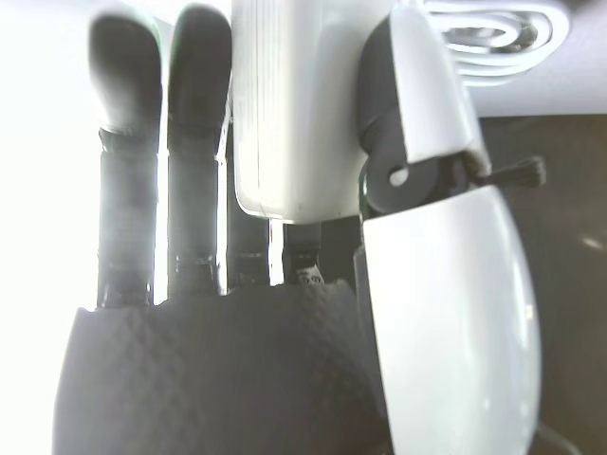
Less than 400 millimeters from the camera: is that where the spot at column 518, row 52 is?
Yes.

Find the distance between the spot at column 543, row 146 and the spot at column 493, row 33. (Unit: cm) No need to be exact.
Around 50 centimeters.

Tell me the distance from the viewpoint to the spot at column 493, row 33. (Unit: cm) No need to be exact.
Around 20 centimeters.

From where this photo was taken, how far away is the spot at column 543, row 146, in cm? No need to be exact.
Around 56 centimeters.

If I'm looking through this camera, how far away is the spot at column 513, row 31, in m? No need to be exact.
Around 0.19 meters.

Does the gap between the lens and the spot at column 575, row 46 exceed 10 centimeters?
Yes.

